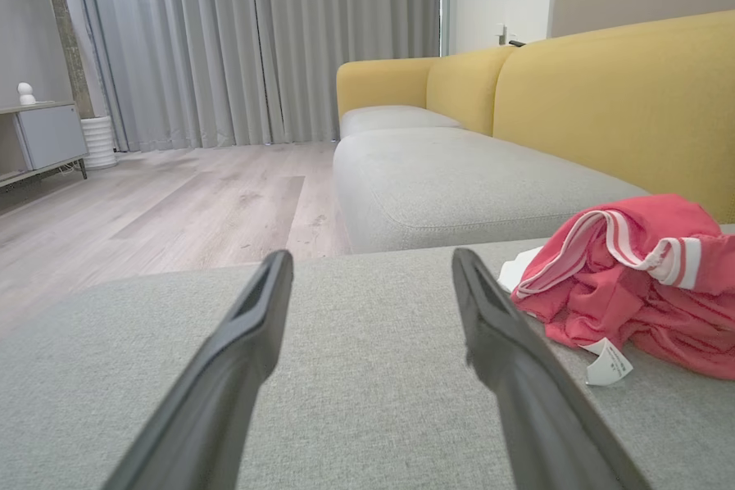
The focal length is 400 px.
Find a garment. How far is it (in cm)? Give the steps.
Position in the image: (641, 279)
Edge pixels: (648, 352), (681, 198)
Span in pixels = √((681 - 648)² + (352 - 198)²) = 157 px
Actual span ≈ 10.6 cm
Distance from the camera = focal length × actual span / span in pixels = 400 × 10.6 / 157 = 27.0 cm
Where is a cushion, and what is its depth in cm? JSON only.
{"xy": [440, 186], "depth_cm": 79.0}
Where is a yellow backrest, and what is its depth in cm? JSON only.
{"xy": [724, 106], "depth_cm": 67.2}
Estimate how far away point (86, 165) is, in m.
2.812
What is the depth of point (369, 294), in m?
0.375
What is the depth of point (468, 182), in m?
0.805
